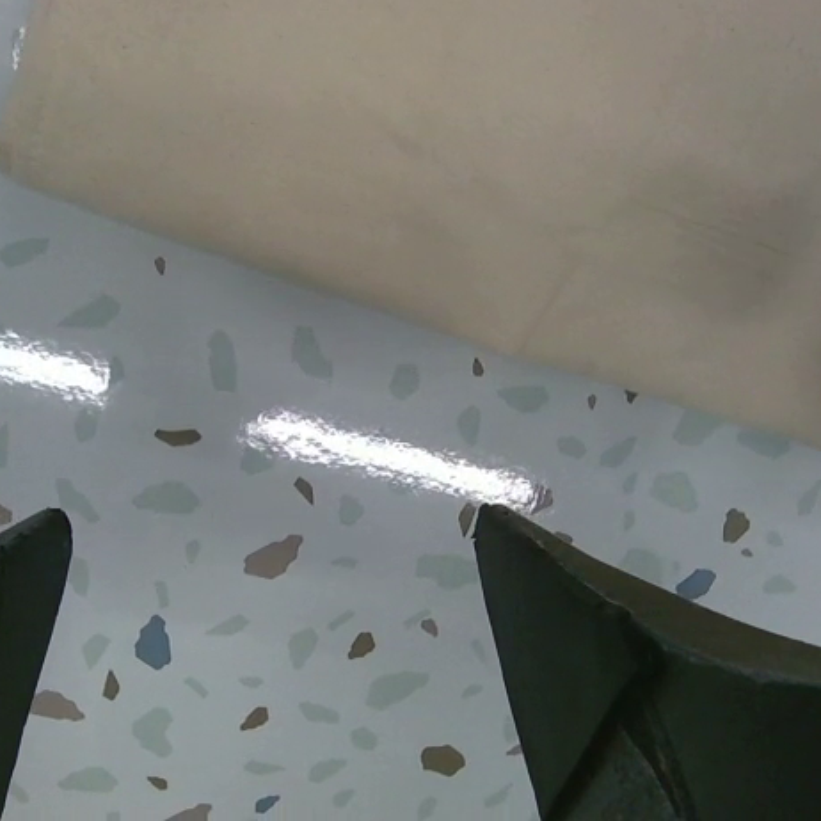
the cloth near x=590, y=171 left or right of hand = right
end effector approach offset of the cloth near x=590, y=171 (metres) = 0.11
